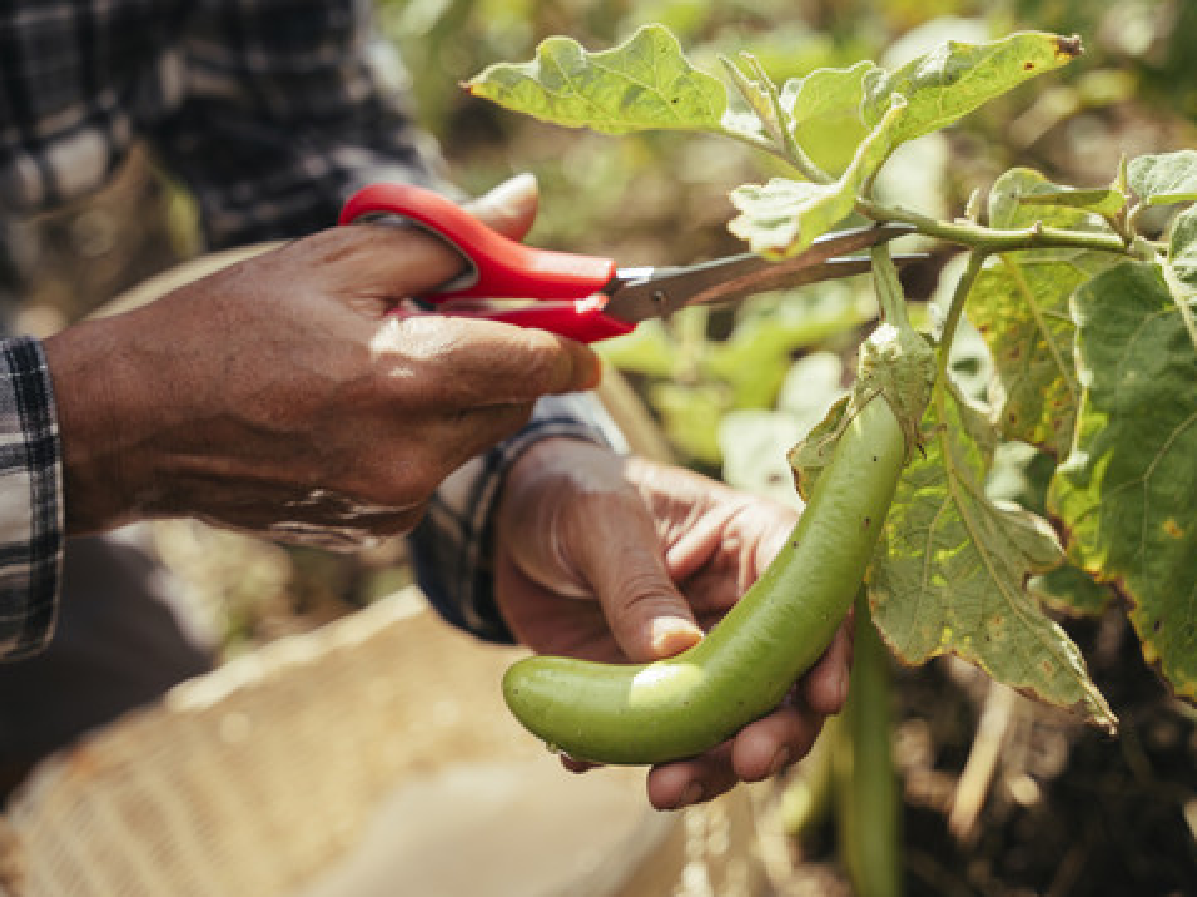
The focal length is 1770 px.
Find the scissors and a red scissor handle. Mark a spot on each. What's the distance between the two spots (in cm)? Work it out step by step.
Scissors: pixel (597, 279), depth ≈ 59.3 cm
Red scissor handle: pixel (502, 266), depth ≈ 60.1 cm
Difference in the image plane ≈ 3.3 cm
Depth difference = 60.1 − 59.3 = 0.8 cm
Distance = √(difference in the image plane² + depth difference²) = √(3.3² + 0.8²) = 3.4 cm
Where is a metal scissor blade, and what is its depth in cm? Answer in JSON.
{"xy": [742, 274], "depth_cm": 57.4}
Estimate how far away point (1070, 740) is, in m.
0.88
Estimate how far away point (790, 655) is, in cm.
51.7
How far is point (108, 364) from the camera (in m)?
0.58
